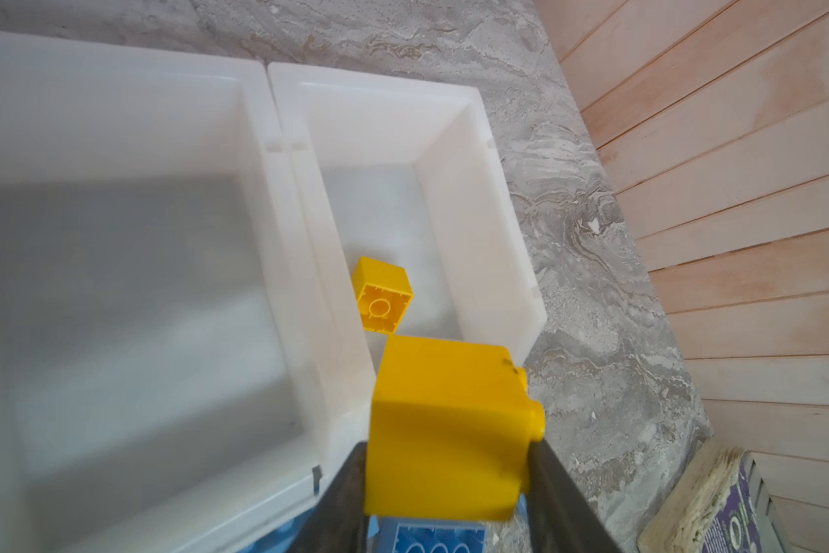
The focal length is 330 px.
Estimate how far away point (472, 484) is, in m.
0.082
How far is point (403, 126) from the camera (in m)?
0.204
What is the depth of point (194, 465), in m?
0.158
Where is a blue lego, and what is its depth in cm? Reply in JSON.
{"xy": [406, 535], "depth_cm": 18.6}
